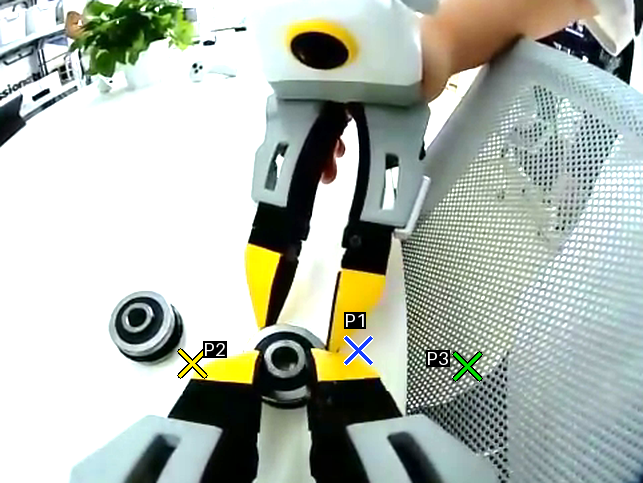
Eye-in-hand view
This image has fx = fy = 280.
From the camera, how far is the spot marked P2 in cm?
13.3
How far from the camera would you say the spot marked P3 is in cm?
14.2
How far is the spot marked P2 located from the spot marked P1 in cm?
9.2
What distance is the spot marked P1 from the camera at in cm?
15.0
